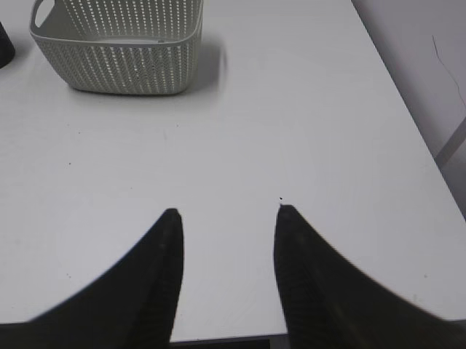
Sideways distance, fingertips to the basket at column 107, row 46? 5.3 in to the left
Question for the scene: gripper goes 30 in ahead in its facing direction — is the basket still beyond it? no
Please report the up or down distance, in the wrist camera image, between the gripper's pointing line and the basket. 0.9 in up
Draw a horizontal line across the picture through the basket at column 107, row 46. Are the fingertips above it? no
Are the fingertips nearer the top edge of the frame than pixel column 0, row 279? yes
